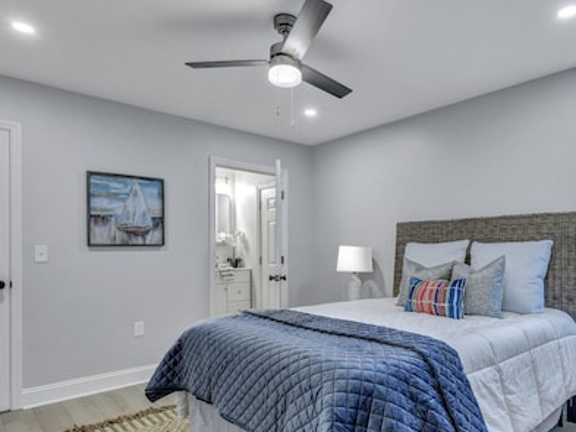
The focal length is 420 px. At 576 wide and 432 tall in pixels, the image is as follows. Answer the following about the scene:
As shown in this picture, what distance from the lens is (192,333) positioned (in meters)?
2.48

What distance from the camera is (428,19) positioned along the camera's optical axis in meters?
2.41

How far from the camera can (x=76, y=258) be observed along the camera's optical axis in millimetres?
3698

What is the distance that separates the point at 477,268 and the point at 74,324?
3214mm

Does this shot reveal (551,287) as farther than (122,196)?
No

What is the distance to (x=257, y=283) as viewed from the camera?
19.2 ft

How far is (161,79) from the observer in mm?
3435

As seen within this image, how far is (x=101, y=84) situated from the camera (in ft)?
11.7

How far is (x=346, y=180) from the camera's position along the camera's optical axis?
188 inches

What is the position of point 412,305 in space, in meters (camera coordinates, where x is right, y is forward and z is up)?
(0.87, 2.83, -0.63)

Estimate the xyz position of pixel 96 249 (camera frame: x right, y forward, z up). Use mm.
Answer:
(-1594, 3789, -302)

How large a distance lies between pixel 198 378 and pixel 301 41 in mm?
1825

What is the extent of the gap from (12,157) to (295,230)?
2.72 meters

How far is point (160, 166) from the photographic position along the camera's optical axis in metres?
4.15

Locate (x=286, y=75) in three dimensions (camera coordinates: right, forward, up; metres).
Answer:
(0.01, 2.35, 0.74)

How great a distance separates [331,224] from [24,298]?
9.72ft

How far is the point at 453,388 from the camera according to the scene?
155 centimetres

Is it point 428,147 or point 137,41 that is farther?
point 428,147

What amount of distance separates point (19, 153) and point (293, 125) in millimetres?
2310

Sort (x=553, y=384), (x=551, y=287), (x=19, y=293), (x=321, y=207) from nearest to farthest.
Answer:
(x=553, y=384)
(x=551, y=287)
(x=19, y=293)
(x=321, y=207)

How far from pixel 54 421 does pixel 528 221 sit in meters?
3.71

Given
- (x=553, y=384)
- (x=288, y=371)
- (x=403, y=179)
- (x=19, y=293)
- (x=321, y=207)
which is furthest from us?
(x=321, y=207)

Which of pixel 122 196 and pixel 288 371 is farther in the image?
pixel 122 196
